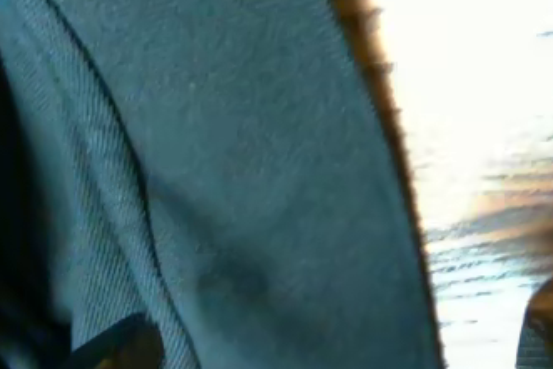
* **end effector lateral offset to the black fabric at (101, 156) (centimeters; positive means left):** 5
* **remaining stroke from the jaw tips to the black fabric (centimeters):** 2
